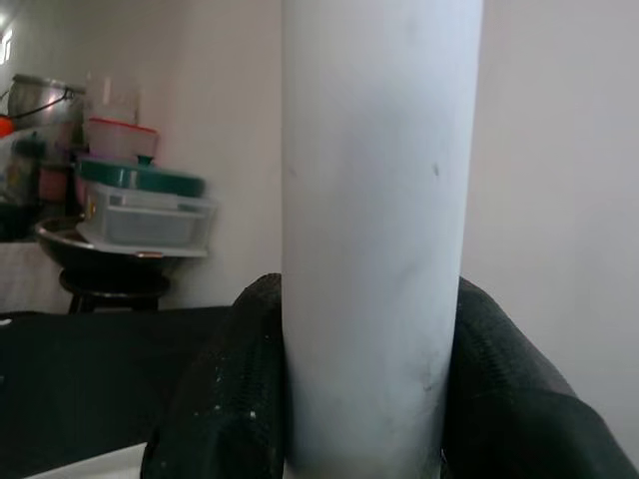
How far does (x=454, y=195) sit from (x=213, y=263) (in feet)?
3.107

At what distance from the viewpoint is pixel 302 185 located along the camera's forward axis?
62 millimetres

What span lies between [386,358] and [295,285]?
0.018 metres

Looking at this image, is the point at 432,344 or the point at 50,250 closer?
the point at 432,344

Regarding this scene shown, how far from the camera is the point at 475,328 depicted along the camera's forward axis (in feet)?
0.216

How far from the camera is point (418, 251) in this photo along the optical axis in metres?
0.060

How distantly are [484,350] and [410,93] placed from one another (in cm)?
4.0

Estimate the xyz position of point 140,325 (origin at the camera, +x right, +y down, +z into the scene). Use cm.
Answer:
(-37.3, 16.7, 81.5)

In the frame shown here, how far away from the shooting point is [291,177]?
6.3 cm

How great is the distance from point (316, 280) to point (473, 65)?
1.60 inches

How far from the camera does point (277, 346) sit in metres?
0.068

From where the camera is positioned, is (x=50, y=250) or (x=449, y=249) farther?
(x=50, y=250)

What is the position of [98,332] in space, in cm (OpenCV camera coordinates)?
(-43.1, 17.1, 76.9)

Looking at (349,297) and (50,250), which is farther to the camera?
(50,250)

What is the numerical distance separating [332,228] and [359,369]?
0.022 meters

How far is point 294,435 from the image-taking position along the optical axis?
6.9 cm

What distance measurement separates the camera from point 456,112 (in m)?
0.060

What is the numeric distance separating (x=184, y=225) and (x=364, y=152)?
0.946 metres

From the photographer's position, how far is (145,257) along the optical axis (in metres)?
0.880

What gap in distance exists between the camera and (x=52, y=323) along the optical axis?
2.521ft

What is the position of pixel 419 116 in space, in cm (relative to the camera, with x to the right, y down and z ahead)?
(1.3, -1.8, 5.7)
